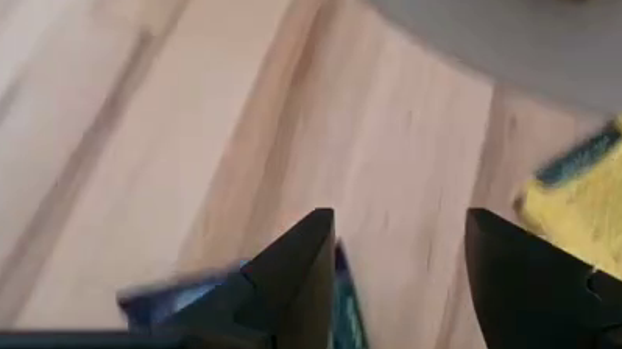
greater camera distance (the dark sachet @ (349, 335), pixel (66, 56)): pixel (66, 56)
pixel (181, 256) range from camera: 18.2 cm
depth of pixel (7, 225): 19.0 cm
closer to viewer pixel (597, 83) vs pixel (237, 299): pixel (237, 299)
